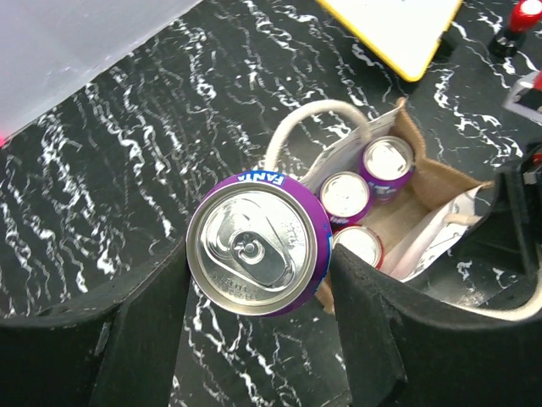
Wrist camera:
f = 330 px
Query: What distance is the spot at (395, 13) from the camera at? I need it in cm. Use a full sentence.
Result: Along the camera's viewing axis, the spot at (395, 13) is 47 cm out.
Query: Which is farther away in this picture, the spot at (179, 253) or the spot at (344, 35)? Use a full sentence.
Result: Given the spot at (179, 253) and the spot at (344, 35), the farther one from the lens is the spot at (344, 35).
Query: When you look at this picture and think about how far things are from the camera, which would you say is nearer, the spot at (443, 86) or the spot at (523, 192)? Use a full sentence.
Result: In this photo, of the spot at (443, 86) and the spot at (523, 192), the one closer to the camera is the spot at (523, 192).
Query: What's the straight distance from the spot at (141, 235) over to the spot at (395, 13)? I need it in cm. Use a full sentence.
Result: The Euclidean distance from the spot at (141, 235) to the spot at (395, 13) measures 51 cm.
Query: Work out how far the spot at (269, 302) is from the camera's viewpoint. I need it in cm. Use a full sentence.
Result: The distance between the camera and the spot at (269, 302) comes out to 13 cm.
Query: I'd like the distance from the camera to the spot at (141, 235). I need it in cm. Use a full sentence.
Result: Judging by eye, the spot at (141, 235) is 55 cm from the camera.
